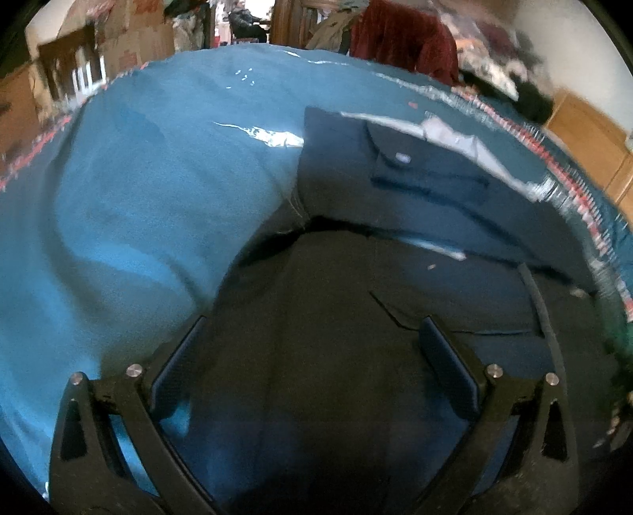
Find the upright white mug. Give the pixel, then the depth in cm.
I can't answer that: there isn't an upright white mug in the photo.
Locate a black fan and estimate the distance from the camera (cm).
I can't find the black fan in this picture.
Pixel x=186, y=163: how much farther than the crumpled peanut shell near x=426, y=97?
There isn't a crumpled peanut shell in this view.
